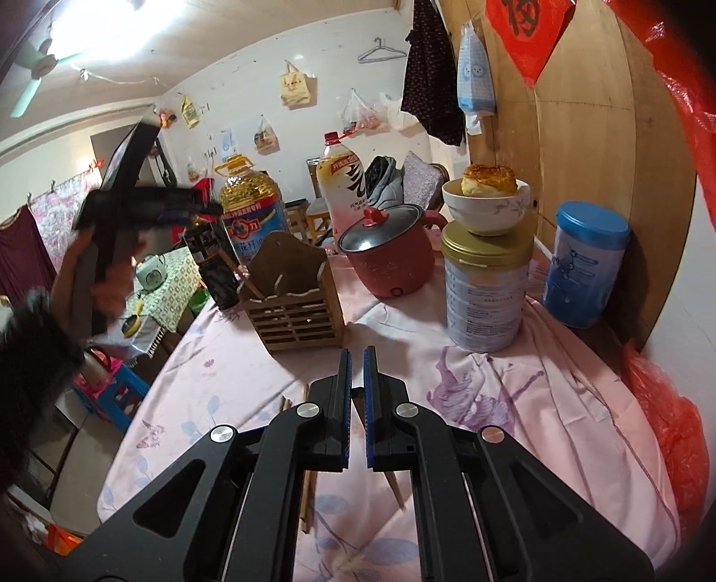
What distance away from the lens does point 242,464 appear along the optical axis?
0.191 feet

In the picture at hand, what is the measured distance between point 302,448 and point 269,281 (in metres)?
0.413

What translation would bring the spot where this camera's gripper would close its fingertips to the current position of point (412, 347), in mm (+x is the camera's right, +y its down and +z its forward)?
(84, 60, 292)

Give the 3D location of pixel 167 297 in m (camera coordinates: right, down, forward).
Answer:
(-1.238, 0.068, 1.465)

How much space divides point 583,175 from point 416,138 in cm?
217.2

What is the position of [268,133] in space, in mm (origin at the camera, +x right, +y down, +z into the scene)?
(-864, -1456, 2234)

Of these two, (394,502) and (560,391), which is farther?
(560,391)

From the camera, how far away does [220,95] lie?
6.517 feet

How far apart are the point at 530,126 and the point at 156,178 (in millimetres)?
3463

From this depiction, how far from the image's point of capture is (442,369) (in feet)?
1.225

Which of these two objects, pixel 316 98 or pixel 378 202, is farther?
pixel 316 98

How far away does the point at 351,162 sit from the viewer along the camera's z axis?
54.6 cm

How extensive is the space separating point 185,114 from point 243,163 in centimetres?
265.0

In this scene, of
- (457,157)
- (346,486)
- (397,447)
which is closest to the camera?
(397,447)

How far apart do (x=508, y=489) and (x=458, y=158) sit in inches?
61.32

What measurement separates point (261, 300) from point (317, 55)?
2.496 meters

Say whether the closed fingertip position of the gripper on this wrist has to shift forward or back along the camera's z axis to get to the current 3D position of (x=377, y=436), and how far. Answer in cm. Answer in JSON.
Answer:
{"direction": "back", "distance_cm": 6.3}

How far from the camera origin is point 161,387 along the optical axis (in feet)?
1.410

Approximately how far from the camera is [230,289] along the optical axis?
629mm

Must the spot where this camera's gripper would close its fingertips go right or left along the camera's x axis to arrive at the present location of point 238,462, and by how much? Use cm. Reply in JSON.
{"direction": "left", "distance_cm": 3.3}

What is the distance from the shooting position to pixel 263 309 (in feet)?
1.384

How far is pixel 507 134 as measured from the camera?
0.653m

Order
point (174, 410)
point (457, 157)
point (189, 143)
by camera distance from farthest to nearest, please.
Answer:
1. point (189, 143)
2. point (457, 157)
3. point (174, 410)

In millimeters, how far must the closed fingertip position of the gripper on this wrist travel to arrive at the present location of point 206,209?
247

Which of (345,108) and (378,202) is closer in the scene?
(378,202)

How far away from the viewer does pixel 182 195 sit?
0.218m

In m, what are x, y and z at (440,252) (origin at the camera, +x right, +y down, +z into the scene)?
(0.177, -0.075, 0.581)
